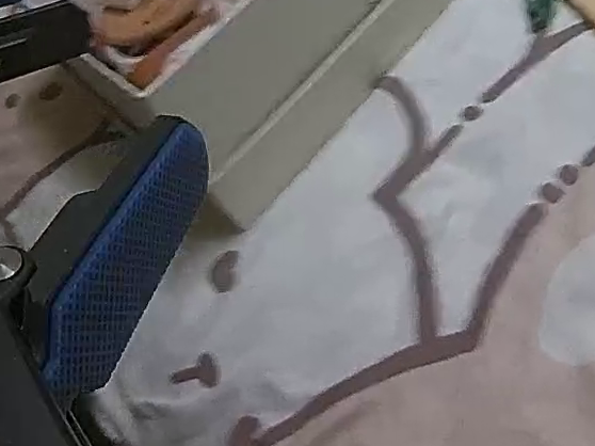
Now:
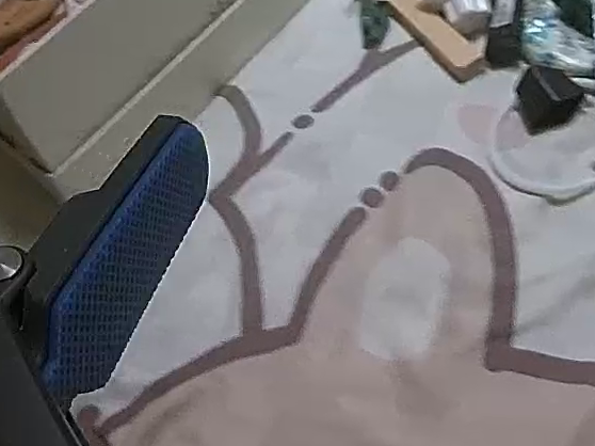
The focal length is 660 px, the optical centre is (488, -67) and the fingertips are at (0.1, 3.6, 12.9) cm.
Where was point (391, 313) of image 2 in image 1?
[575, 316]
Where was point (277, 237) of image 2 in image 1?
[452, 237]
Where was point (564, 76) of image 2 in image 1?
out of view
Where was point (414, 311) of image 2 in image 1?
out of view
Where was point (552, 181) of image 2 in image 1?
out of view
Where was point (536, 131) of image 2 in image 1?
out of view
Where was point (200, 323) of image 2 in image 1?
[369, 331]
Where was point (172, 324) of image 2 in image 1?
[336, 332]
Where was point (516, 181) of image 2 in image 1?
out of view
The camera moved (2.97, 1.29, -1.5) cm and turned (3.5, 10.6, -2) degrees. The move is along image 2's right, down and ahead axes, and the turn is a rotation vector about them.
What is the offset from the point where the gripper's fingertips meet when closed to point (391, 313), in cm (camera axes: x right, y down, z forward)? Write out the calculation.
In image 1: (575, 316)
Lens distortion: large, but it mostly cancels out here
With the camera's turn undone = (575, 316) rotated by (-3.5, -10.6, 2) degrees = (439, 370)
Shift in y = 370 - 313 = 57 px
Pixels from centre = 370 - (-67) = 437 px
Depth = (focal length * move down - pixels from centre * move ahead) / shift = (660 * 1.29 - 437 * (-1.5)) / 57 = (851.4 - (-655.5)) / 57 = 1506.9 / 57 = 26.4 cm
Right of the camera: about -4.5 cm
Down from the camera: about 17.4 cm
From the fingertips = (right, down, depth) - fingertips = (-4.5, 17.4, 26.4) - (0.1, 3.6, 12.9) = (-4.6, 13.8, 13.5) cm
Between the fingers? no
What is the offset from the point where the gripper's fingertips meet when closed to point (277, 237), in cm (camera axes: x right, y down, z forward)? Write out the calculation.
In image 1: (452, 237)
Lens distortion: too large to triangulate
Depth: about 30.6 cm
Right of the camera: about -11.0 cm
Down from the camera: about 15.9 cm
From the fingertips = (right, down, depth) - fingertips = (-11.0, 15.9, 30.6) - (0.1, 3.6, 12.9) = (-11.1, 12.3, 17.7) cm
Between the fingers? no
